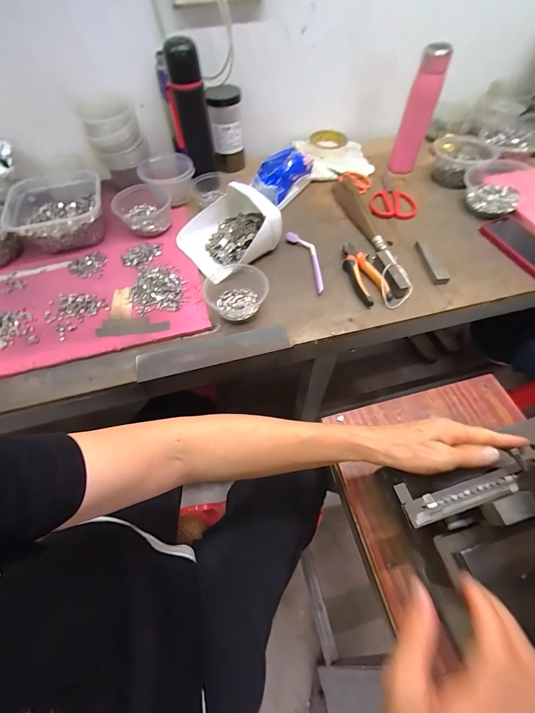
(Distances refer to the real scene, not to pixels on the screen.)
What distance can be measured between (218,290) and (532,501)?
0.498 m

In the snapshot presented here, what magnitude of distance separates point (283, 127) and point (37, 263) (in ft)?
2.355

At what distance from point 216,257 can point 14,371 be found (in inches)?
15.18

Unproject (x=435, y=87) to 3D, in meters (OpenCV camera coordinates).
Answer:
(0.335, -0.538, 0.586)

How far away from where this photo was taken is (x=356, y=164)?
2.390ft

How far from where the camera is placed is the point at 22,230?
52.3cm

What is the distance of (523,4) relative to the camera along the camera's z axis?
91.4 centimetres

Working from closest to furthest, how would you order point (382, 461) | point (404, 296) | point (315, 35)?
1. point (382, 461)
2. point (404, 296)
3. point (315, 35)

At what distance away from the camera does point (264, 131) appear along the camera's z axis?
2.611ft

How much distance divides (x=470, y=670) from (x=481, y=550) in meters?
0.149

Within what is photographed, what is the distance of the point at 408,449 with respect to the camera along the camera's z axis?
0.287 meters

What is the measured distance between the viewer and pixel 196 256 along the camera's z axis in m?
0.575

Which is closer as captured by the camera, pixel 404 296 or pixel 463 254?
pixel 404 296

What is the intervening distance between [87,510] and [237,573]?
25.8 cm

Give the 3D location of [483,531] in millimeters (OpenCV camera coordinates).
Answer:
(226, 183, 307)

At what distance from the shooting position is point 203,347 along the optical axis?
1.578 ft

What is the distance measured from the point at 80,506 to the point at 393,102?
134.1 cm

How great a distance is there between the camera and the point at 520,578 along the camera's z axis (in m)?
0.275

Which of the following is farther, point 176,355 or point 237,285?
point 237,285

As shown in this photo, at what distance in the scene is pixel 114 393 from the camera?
46.8 centimetres

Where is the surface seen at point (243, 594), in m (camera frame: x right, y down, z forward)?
(-0.032, 0.323, 0.397)

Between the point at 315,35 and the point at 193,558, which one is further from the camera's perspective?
the point at 315,35

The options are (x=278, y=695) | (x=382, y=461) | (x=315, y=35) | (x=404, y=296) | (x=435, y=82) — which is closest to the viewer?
(x=382, y=461)
